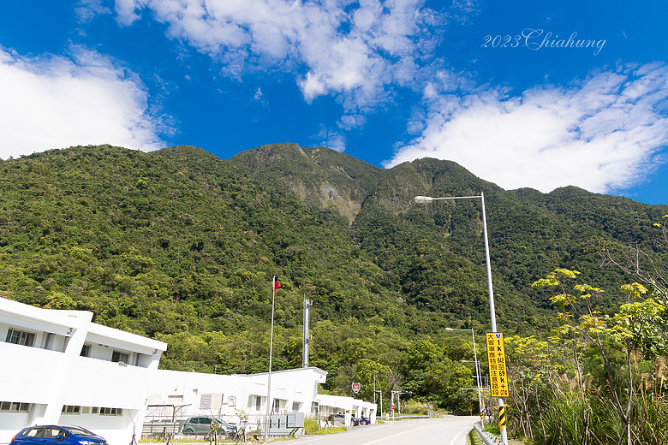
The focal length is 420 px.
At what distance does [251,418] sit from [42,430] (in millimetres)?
21411

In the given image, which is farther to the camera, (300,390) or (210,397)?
(300,390)

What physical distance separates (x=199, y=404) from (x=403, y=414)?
1983 inches

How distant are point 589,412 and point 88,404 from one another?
21527mm

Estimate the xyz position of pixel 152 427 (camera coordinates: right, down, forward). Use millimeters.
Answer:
(-11969, 13553, 28062)

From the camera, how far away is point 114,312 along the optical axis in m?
70.7

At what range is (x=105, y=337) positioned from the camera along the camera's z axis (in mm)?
22531

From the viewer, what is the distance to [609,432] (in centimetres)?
812

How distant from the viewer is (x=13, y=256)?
74.8 metres

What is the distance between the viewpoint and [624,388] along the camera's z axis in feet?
28.0

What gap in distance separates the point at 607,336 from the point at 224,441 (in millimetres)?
21671

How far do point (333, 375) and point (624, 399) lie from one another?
7430 centimetres

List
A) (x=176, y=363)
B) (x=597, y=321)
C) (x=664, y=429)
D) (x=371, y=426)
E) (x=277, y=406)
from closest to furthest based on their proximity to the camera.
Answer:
1. (x=664, y=429)
2. (x=597, y=321)
3. (x=277, y=406)
4. (x=371, y=426)
5. (x=176, y=363)

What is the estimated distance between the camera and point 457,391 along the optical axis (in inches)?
2891

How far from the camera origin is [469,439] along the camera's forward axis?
25.2m

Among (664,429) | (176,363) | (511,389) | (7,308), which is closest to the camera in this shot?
(664,429)

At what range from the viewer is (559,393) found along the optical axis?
10.5 metres

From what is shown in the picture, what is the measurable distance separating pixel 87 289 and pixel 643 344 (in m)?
83.4

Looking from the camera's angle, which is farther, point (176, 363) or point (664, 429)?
point (176, 363)

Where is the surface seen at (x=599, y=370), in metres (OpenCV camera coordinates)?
(6.10, 3.41, 9.75)

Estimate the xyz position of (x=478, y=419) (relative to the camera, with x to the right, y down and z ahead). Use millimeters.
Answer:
(19942, 27279, 58688)

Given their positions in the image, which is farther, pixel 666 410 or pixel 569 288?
pixel 569 288

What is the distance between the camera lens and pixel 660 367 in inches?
317
